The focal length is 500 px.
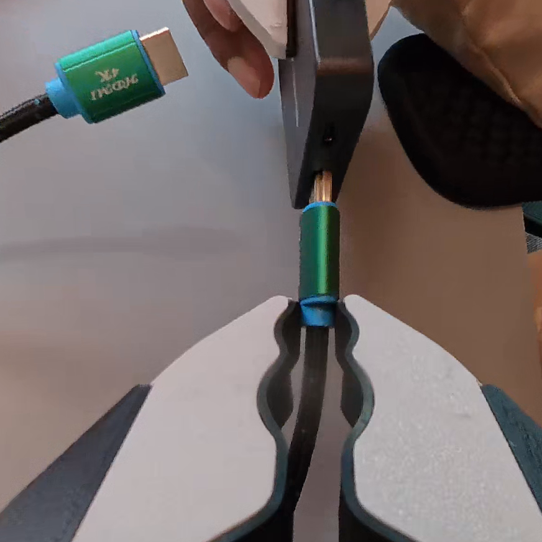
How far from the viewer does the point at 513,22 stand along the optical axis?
1.006ft

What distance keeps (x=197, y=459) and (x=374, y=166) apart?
0.259 metres

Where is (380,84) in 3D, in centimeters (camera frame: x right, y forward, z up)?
(7.3, 33.5, 11.6)

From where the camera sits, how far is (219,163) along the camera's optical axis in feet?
0.883

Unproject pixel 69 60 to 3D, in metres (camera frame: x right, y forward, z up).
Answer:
(-0.053, 0.151, 0.055)

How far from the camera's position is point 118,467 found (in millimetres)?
77

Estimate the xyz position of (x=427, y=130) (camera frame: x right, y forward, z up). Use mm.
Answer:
(97, 312, 83)

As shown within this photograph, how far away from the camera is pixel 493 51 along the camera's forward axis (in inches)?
12.51

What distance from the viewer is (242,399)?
0.090m

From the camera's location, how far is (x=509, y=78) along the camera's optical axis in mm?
330

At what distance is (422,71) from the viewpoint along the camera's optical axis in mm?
335

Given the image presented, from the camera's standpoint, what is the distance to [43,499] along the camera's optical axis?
0.236 ft

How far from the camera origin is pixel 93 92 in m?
0.151
